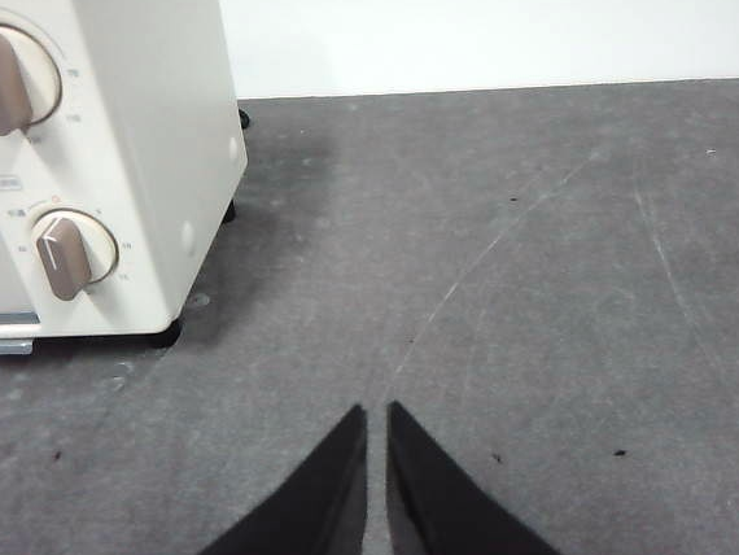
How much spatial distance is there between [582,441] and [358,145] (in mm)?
375

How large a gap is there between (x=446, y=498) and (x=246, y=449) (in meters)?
0.20

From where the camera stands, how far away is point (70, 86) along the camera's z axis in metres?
0.22

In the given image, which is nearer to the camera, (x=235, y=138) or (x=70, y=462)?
(x=70, y=462)

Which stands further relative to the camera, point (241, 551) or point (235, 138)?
point (235, 138)

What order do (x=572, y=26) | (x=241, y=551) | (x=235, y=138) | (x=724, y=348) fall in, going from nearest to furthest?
(x=241, y=551) < (x=724, y=348) < (x=235, y=138) < (x=572, y=26)

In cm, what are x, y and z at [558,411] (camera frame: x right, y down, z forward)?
(8.8, 6.3, 27.3)

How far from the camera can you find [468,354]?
0.31 meters

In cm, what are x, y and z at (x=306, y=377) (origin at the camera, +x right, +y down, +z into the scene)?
(-3.2, 5.1, 29.9)

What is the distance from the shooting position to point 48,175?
0.24 m

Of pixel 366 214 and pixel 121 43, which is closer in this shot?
pixel 121 43

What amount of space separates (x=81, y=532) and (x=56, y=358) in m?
0.12

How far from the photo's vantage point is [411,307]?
13.57 inches

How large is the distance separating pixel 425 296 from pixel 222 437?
14.6cm

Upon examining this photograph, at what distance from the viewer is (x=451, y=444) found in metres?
0.26

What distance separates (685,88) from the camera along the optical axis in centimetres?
66.0

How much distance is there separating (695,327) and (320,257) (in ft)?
0.75

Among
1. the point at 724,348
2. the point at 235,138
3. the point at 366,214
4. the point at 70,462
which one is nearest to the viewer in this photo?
the point at 70,462

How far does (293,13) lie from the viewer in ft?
2.08

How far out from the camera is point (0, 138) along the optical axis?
0.765 feet

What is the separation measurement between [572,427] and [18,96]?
0.26 meters

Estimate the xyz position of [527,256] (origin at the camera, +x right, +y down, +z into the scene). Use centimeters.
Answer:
(10.4, -1.4, 38.6)

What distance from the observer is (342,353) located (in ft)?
1.03
